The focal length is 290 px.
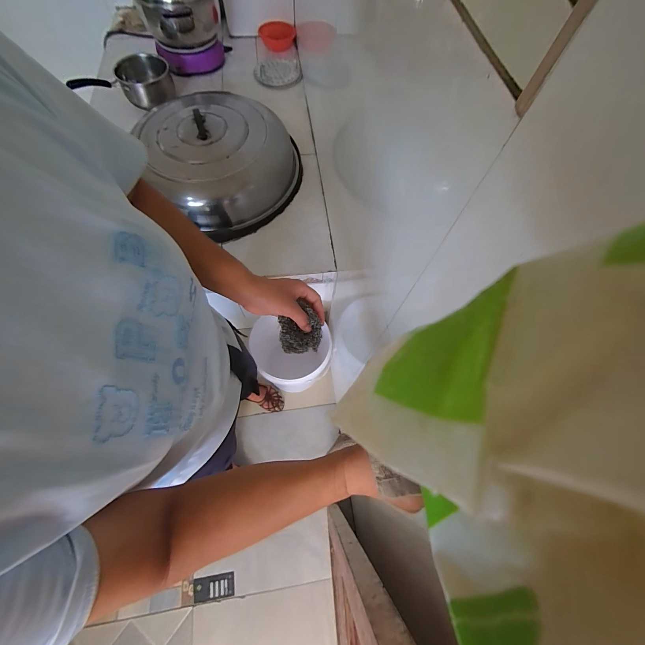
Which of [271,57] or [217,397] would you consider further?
[271,57]

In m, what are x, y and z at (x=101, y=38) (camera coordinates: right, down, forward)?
(-0.966, -1.242, 1.280)

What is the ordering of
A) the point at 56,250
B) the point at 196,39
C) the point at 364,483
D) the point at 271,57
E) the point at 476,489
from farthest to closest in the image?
1. the point at 271,57
2. the point at 196,39
3. the point at 476,489
4. the point at 364,483
5. the point at 56,250

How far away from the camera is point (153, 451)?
23.7 centimetres

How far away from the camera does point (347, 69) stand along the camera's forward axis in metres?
1.218

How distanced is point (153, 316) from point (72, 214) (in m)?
0.088

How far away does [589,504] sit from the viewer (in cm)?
80.4

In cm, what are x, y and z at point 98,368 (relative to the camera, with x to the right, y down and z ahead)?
(-15.4, 3.1, 20.1)

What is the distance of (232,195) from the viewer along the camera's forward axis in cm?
88.4

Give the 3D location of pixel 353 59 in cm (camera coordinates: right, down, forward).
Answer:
(12.9, -110.1, 122.6)

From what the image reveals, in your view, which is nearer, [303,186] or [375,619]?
[375,619]

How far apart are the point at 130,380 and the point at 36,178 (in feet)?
0.459

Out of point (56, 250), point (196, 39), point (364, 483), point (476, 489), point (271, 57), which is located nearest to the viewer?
point (56, 250)

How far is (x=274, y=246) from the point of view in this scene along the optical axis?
36.11 inches

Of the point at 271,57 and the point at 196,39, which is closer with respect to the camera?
the point at 196,39

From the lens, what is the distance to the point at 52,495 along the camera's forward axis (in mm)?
171

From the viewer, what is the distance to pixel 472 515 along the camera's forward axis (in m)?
0.922

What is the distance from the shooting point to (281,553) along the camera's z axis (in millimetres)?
1087

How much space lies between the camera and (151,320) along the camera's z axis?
24.5 centimetres

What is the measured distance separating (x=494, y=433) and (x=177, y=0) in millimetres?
1801

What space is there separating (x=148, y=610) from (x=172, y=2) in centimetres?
206.9

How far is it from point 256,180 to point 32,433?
910mm

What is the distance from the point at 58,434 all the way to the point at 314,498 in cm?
22.6
